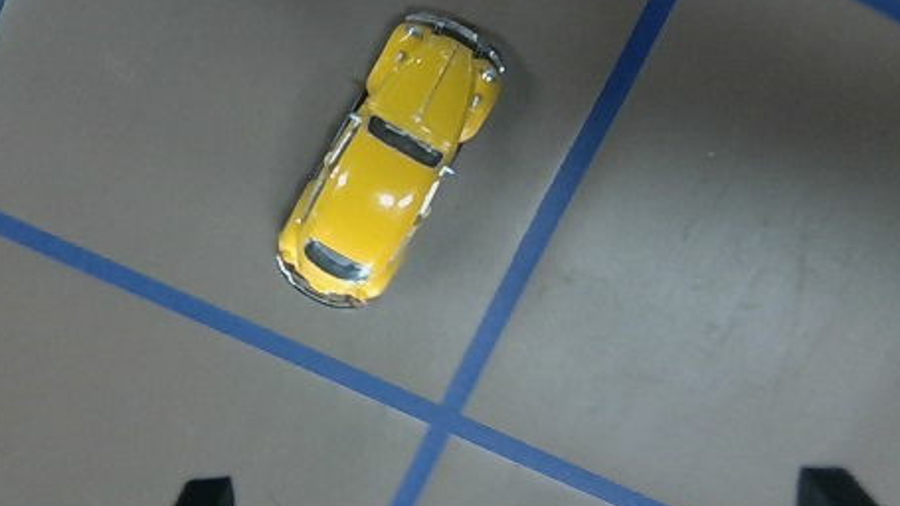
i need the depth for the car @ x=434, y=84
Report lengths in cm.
34.3 cm.

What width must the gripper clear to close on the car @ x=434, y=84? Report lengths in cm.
Something like 4.4 cm.

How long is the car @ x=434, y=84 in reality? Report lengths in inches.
I make the car @ x=434, y=84 about 5.0 in.

